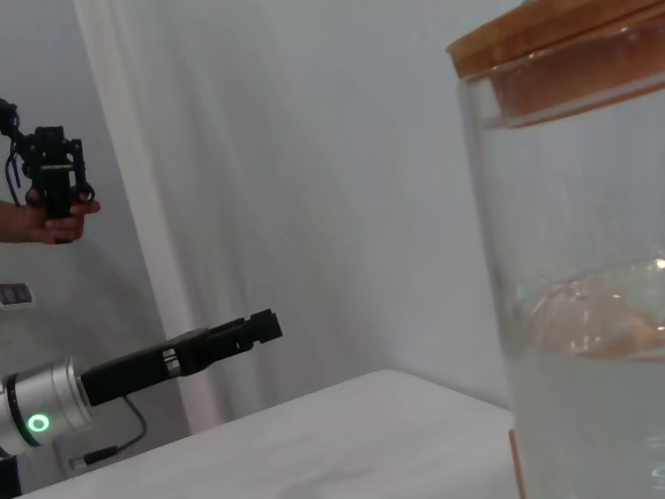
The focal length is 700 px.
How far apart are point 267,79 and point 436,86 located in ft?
1.220

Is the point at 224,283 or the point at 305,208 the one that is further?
the point at 224,283

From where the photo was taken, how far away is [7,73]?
1.421 metres

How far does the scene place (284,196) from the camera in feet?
3.317

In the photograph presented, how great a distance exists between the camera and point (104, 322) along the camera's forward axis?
151.6 cm

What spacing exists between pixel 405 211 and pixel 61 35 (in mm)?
1006

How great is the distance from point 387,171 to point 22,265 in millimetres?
992

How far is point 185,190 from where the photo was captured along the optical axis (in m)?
1.389

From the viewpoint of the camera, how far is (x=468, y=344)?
2.360 feet

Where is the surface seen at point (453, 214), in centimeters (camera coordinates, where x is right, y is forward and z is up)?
(11.9, 68.6, 3.5)

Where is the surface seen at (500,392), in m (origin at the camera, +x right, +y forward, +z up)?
(0.167, 0.696, -0.142)

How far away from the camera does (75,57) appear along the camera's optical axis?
1.450 meters

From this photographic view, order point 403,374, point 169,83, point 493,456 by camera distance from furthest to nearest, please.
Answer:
point 169,83 > point 403,374 > point 493,456

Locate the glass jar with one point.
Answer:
(590, 292)

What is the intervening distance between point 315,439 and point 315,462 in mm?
53

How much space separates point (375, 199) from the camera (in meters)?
0.802

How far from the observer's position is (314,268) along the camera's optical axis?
0.980 meters

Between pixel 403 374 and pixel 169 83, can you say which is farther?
pixel 169 83
